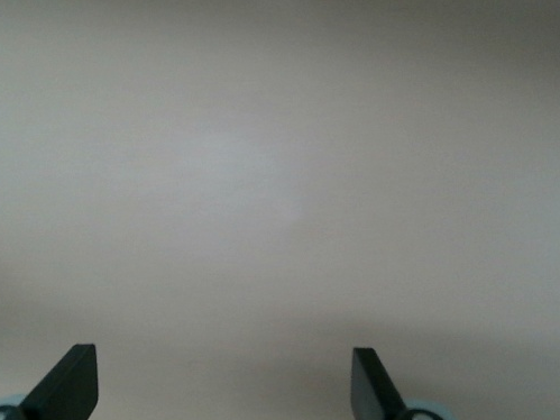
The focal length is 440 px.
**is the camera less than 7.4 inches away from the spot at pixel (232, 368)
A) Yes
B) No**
B)

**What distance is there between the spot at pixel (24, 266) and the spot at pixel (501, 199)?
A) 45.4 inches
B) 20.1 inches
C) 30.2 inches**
B)

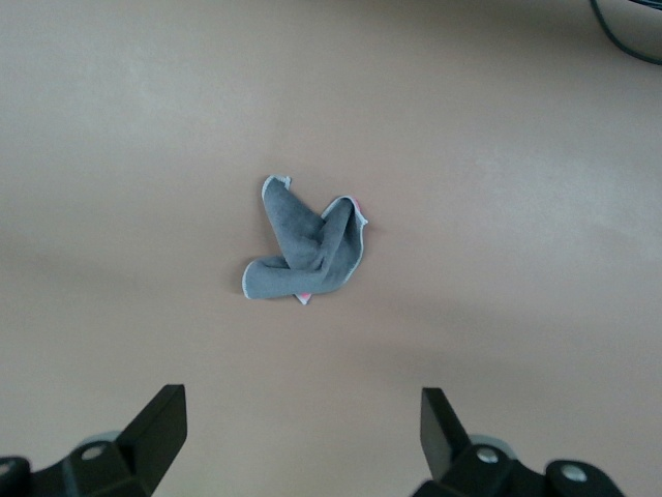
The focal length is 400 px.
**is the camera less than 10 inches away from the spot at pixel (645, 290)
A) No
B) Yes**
A)

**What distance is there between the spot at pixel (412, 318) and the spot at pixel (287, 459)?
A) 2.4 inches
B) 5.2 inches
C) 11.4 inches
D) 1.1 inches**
C)

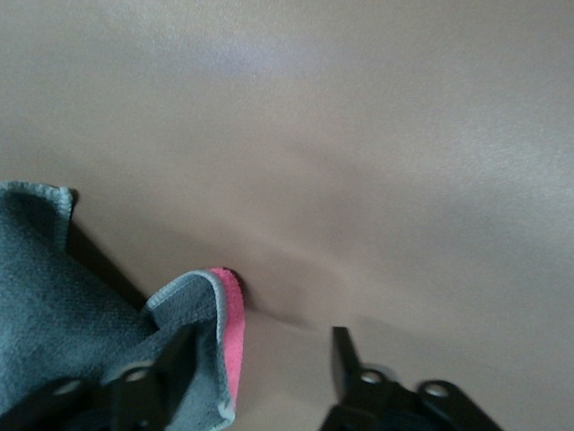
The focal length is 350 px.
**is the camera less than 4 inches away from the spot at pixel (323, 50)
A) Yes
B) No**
B)

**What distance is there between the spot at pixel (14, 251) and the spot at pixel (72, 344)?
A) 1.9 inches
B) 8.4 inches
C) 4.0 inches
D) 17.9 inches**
A)

